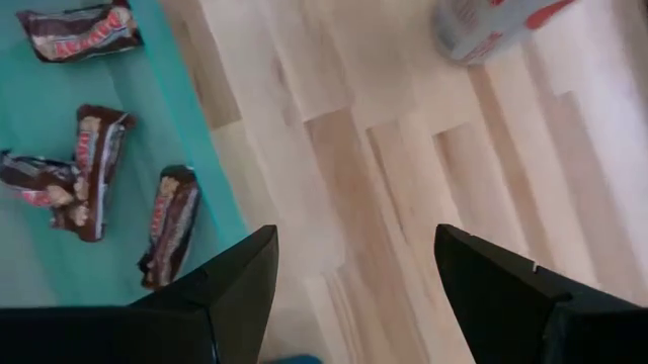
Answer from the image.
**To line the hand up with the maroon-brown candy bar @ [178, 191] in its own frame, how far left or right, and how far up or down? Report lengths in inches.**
Move the gripper 4.7 inches to the left and 1.3 inches down.

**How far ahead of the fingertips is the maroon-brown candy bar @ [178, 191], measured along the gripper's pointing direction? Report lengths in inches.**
About 4.8 inches.

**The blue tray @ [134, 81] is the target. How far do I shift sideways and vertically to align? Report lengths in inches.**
6.6 inches to the left and 1.6 inches up.

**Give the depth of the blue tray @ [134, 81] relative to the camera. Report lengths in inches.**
About 10.2 inches from the camera.

